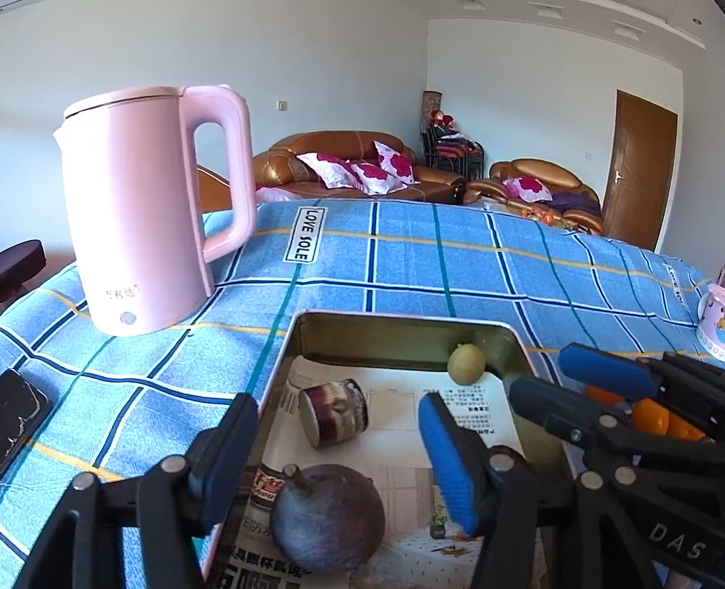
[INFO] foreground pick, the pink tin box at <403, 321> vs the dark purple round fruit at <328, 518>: The dark purple round fruit
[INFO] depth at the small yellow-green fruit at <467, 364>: 21.2 cm
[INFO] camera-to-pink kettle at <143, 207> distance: 21.5 cm
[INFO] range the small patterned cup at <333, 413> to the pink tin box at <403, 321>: 8.0 cm
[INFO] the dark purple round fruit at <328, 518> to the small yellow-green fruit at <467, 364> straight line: 14.6 cm
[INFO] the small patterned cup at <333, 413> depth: 15.8 cm
